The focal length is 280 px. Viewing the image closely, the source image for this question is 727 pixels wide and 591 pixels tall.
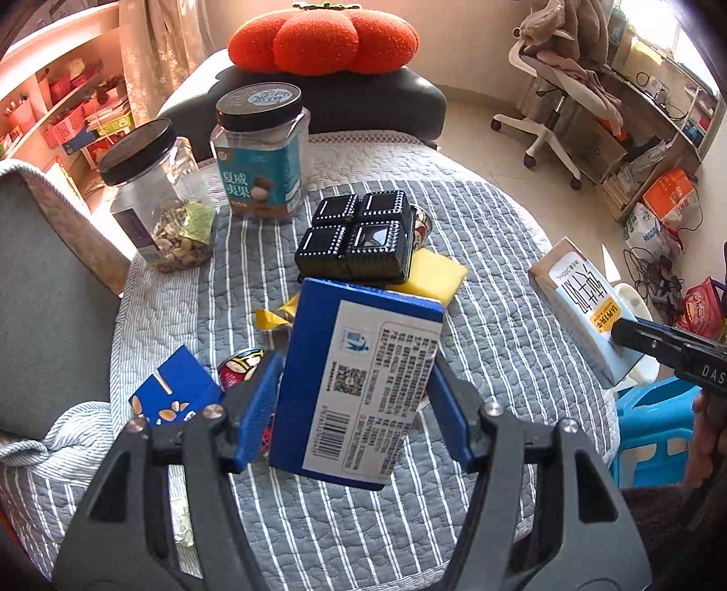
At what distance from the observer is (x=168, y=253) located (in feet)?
0.916

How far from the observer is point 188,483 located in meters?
0.046

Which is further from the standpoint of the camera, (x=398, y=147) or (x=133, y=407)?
(x=398, y=147)

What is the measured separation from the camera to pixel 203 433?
6.4 cm

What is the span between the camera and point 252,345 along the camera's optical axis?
0.268 meters

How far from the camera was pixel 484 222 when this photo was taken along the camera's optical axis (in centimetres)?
38.2

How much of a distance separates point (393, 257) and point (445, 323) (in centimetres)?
11.5

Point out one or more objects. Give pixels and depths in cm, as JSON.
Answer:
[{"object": "jars", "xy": [258, 150], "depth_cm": 24.5}, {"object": "striped quilt", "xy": [477, 291], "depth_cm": 32.3}, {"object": "blue carton", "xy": [364, 387], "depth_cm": 10.3}]

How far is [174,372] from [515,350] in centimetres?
37.4

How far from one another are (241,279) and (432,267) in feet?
0.682

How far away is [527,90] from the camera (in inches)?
45.84

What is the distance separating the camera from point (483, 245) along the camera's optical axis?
14.22 inches

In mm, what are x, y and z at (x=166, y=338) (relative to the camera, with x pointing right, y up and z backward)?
(-203, -58, -257)

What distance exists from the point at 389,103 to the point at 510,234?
313mm

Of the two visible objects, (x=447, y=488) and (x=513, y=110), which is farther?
(x=513, y=110)

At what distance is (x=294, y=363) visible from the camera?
106 mm

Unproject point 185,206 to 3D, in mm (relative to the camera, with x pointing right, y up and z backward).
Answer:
(-184, 88, -262)

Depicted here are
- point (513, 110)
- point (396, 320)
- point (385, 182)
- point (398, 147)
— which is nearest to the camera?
point (396, 320)
